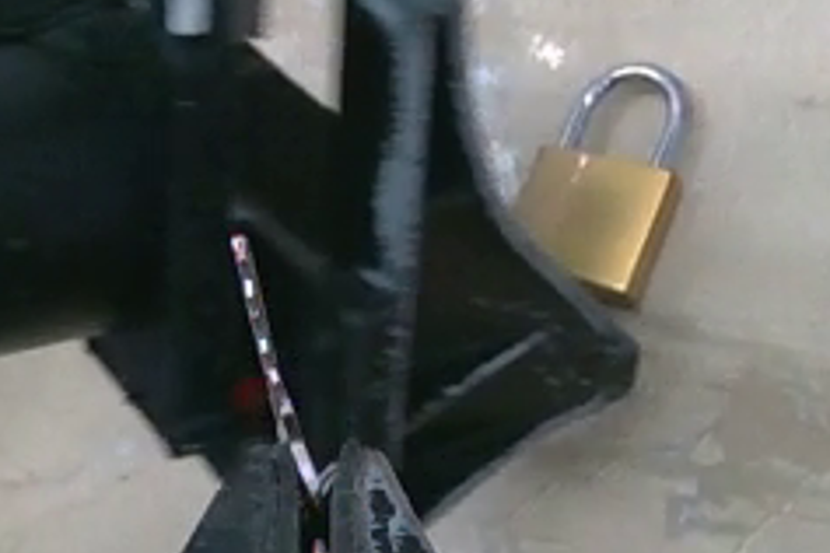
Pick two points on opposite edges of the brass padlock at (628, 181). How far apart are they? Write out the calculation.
Real size ≈ 3.3 cm
Edge pixels: (559, 146), (678, 206)
Apparent size = √((678 - 559)² + (206 - 146)²) = 133 px
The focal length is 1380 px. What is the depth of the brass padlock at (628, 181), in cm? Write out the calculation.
Depth = focal length × real size / apparent size = 1380 × 3.3 / 133 = 34.2 cm
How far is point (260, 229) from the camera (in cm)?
23.3
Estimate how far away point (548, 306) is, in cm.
25.8
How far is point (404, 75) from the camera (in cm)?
19.6
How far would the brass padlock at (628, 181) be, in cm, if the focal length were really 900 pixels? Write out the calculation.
Depth = focal length × real size / apparent size = 900 × 3.3 / 133 = 22.3 cm
